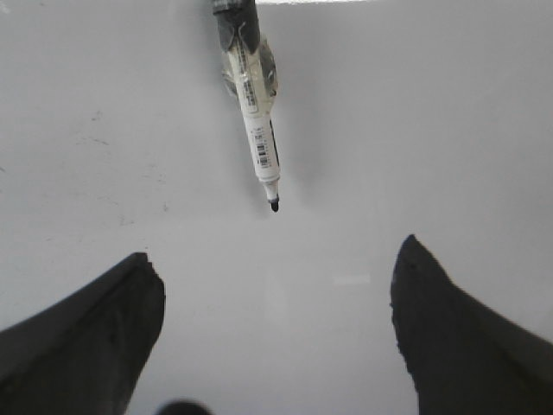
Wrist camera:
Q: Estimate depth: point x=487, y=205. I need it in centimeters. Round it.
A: It's about 30 cm away.
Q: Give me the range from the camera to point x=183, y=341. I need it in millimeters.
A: I'd say 313 mm.
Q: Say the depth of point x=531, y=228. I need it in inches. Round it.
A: Depth: 12 in.
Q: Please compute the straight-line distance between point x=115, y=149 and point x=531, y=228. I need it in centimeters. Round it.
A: Looks like 29 cm.
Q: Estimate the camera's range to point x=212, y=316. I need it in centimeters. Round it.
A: I'd estimate 31 cm.
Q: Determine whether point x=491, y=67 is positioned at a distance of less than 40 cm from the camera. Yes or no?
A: Yes.
